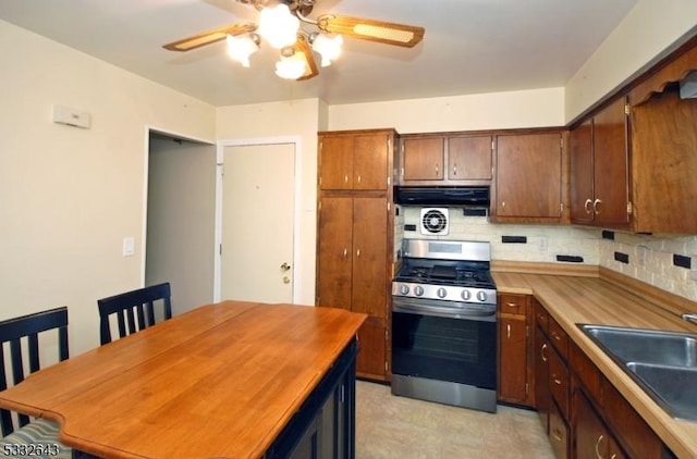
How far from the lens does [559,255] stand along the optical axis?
298 centimetres

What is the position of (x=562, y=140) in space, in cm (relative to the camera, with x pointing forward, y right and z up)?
(273, 170, 70)

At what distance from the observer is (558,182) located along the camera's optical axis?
108 inches

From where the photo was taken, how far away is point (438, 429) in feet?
7.75

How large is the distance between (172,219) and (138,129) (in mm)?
1154

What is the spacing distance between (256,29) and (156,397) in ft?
4.70

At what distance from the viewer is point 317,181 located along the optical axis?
3.14 m

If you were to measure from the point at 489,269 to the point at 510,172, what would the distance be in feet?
2.84

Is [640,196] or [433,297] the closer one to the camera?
[640,196]

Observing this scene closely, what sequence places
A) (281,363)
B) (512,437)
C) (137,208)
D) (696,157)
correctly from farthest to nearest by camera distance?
(137,208) → (512,437) → (696,157) → (281,363)

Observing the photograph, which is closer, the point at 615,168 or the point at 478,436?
the point at 615,168

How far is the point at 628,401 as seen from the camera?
1101 millimetres

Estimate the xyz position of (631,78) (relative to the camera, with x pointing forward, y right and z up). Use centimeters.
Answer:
(176, 144, 77)

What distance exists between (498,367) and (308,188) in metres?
2.15

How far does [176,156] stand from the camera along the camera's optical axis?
143 inches

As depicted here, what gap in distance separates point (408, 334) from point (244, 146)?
2353mm

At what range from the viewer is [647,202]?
1.68 metres

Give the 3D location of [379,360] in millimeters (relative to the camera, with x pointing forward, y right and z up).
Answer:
(2918, 263, -1113)

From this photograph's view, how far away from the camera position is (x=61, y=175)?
2.24m

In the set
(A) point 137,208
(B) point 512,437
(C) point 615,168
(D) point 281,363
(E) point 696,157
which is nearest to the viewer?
(D) point 281,363

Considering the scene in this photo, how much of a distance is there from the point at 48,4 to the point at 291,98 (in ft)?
5.75

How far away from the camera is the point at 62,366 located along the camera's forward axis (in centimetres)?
124

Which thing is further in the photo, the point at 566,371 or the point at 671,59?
the point at 566,371
